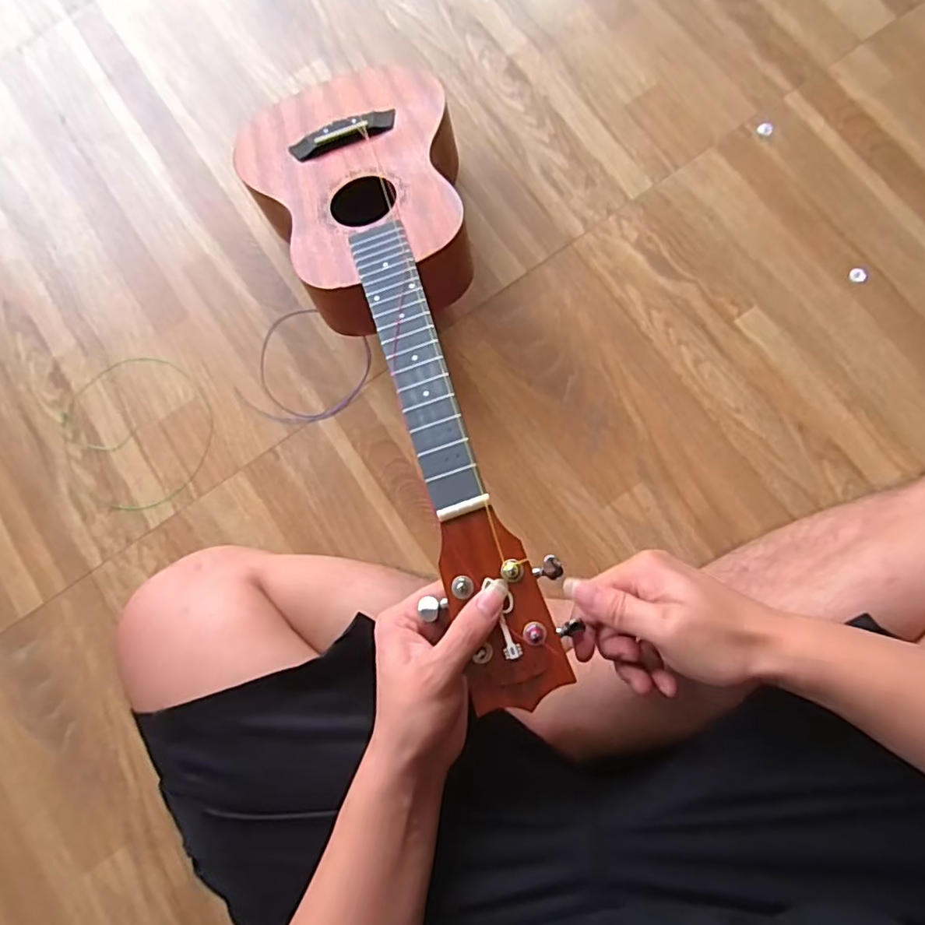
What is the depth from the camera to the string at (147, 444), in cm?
60.6
